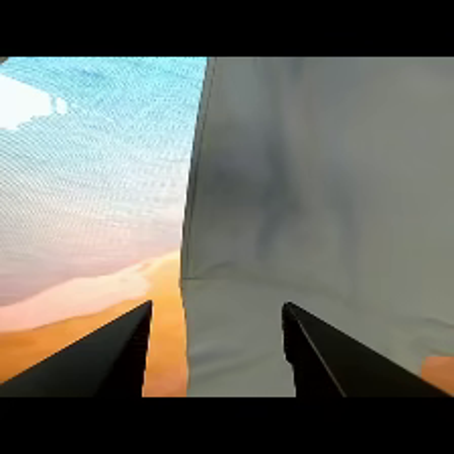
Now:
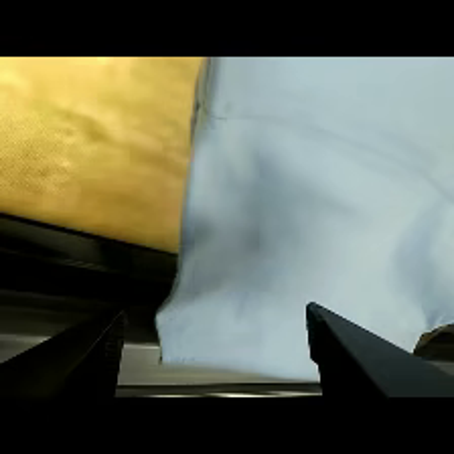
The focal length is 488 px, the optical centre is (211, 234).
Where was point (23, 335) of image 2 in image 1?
out of view
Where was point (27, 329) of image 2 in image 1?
out of view
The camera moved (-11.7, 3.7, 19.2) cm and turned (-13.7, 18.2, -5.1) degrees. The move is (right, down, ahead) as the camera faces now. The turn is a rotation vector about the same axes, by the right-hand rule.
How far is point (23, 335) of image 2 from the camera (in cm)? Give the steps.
Match in image 1: out of view, so can't triangulate
Depth by eye ≈ 17.4 cm
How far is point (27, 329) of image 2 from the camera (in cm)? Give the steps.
Match in image 1: out of view, so can't triangulate
Depth by eye ≈ 17.6 cm
